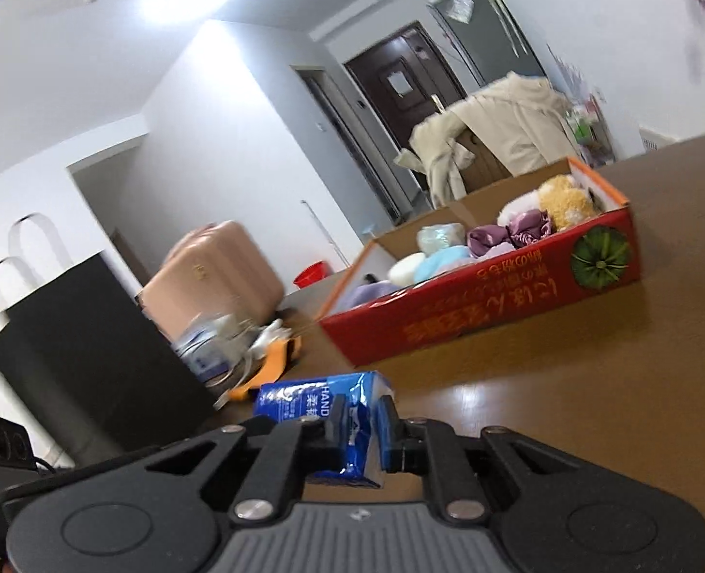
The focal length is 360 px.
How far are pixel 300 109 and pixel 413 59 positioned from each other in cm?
202.0

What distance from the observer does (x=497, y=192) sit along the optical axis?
462mm

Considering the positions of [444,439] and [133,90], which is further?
[133,90]

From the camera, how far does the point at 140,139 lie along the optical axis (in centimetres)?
311.0

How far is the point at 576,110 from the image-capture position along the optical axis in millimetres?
1452

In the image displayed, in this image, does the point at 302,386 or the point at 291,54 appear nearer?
the point at 302,386

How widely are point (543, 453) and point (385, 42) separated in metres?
5.01

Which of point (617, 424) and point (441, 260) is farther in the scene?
point (441, 260)

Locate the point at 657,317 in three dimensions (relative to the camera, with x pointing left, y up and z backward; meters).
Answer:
(-0.233, -0.017, -0.201)

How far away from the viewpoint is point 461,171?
3.474 ft

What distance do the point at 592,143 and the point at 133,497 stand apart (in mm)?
2160

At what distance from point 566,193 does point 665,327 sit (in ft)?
0.67

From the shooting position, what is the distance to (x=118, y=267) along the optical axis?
2.53 metres

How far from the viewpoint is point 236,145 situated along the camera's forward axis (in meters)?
2.89

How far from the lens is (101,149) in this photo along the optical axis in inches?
103.32

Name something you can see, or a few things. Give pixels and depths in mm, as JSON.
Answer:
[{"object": "red box", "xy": [506, 304], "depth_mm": 300}]

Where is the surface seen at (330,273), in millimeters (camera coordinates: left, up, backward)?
(200, 120, -3242)

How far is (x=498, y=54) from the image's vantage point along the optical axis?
224.7 centimetres
